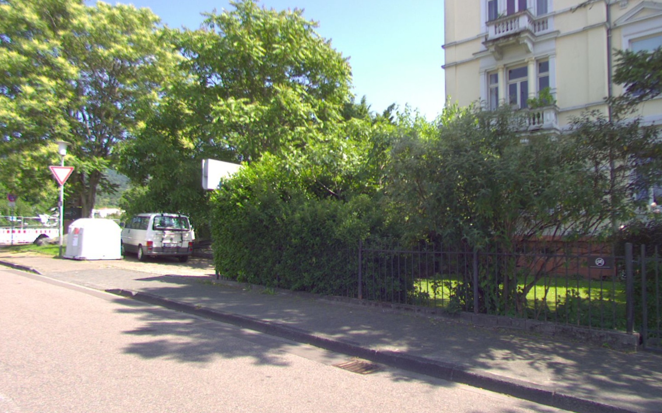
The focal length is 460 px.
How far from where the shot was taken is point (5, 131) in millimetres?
22439

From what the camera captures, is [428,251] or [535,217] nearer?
[535,217]

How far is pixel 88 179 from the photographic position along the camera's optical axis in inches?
1016

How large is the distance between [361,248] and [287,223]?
1.99 metres

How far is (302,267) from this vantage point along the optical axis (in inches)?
368

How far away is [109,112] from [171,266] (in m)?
11.4

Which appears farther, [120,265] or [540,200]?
[120,265]

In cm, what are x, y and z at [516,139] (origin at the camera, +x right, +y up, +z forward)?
(289, 101, 698)

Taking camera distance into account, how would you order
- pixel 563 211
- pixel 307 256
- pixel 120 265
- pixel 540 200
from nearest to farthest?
pixel 563 211 → pixel 540 200 → pixel 307 256 → pixel 120 265

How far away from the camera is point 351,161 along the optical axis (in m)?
11.5

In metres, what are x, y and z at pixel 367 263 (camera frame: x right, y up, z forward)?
(0.67, -1.01, 8.33)

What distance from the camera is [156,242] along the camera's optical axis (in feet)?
58.0

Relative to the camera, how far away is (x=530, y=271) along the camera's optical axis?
6.59m

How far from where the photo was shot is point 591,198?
5.68m

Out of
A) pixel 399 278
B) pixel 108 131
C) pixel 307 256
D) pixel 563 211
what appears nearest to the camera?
pixel 563 211

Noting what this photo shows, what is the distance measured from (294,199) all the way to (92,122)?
70.9ft

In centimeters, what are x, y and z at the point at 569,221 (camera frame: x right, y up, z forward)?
(321, -19, 596)

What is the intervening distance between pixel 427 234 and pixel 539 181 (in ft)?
8.04

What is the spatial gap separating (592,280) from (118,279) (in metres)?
15.0

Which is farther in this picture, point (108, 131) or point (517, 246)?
point (108, 131)

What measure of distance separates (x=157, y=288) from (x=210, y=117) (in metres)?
9.95

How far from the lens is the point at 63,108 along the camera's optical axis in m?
21.5

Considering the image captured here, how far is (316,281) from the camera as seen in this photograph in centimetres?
907
